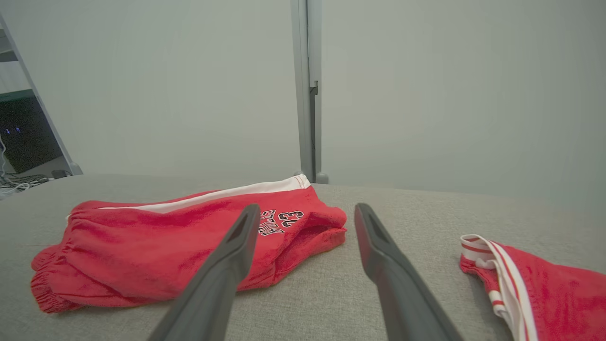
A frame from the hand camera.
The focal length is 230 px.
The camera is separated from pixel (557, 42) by 457 mm.
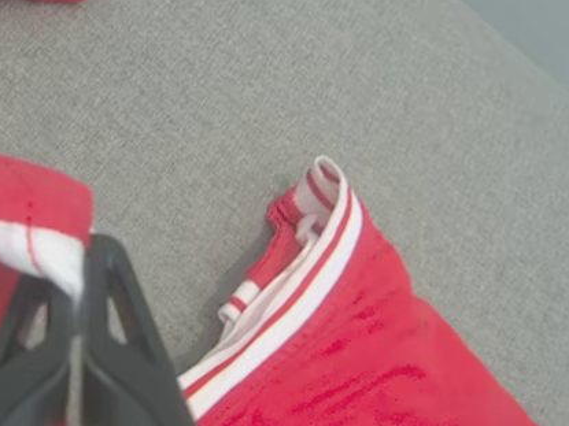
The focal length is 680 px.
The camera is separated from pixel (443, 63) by 384 mm.
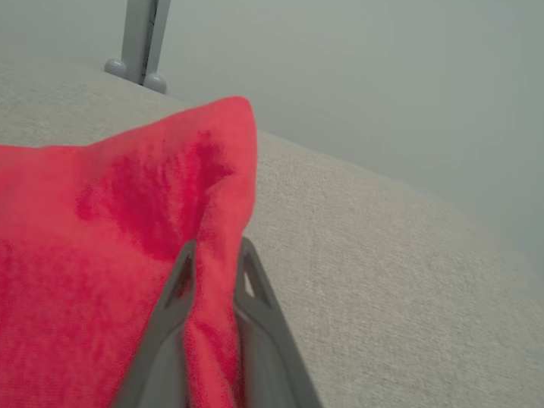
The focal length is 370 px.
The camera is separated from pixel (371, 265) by 247 mm.
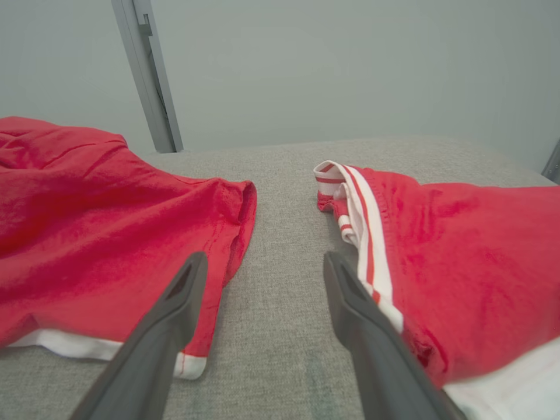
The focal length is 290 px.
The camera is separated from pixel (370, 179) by 197 mm.
